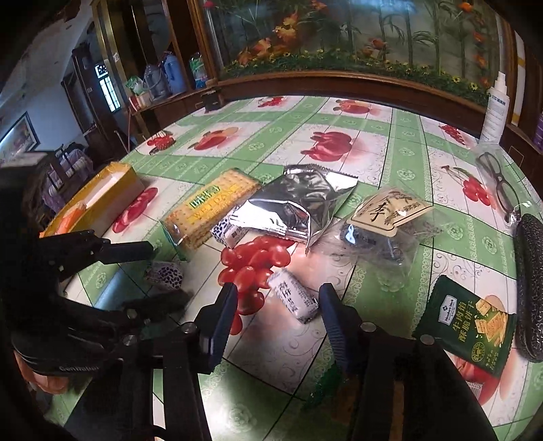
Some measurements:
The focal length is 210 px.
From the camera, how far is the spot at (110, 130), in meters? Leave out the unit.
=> 2.390
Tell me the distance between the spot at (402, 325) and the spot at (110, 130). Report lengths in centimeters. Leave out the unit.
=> 413.6
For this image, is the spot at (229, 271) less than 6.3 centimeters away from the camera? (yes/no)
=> no
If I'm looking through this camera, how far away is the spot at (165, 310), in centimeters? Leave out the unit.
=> 12.4
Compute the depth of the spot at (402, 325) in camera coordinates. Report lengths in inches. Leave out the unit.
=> 4.2
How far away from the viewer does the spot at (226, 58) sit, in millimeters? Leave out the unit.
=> 995
